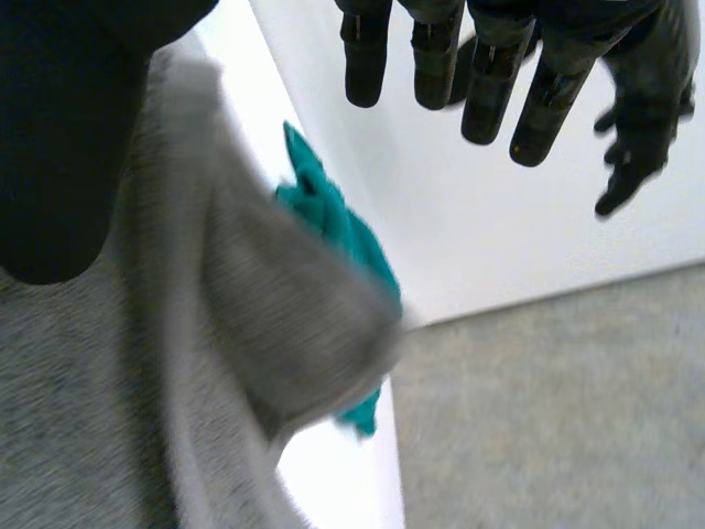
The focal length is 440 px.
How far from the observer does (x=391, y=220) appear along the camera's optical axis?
0.689 meters

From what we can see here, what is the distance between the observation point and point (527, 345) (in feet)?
2.454

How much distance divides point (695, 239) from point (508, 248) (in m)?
0.318

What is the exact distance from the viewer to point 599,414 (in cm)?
62.2

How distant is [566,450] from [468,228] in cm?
35.0

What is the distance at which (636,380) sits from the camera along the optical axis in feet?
2.104

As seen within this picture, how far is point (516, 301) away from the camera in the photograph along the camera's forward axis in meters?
0.804

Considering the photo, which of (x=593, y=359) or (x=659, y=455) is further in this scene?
(x=593, y=359)

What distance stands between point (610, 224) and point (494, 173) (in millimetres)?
233

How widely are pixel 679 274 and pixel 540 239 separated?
0.886 feet

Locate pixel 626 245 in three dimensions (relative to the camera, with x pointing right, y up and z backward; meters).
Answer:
(0.470, 0.027, -0.728)

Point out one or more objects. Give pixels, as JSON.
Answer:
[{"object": "grey cloth", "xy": [220, 331]}]

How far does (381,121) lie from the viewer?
0.590 meters

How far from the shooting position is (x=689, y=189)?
26.72 inches

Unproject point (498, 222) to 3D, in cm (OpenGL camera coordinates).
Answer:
(24.0, 6.2, -69.5)

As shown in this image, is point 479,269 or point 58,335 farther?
point 479,269

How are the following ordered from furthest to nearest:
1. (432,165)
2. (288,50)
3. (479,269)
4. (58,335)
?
(479,269) > (432,165) > (288,50) > (58,335)

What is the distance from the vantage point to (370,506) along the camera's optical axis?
1.455 feet
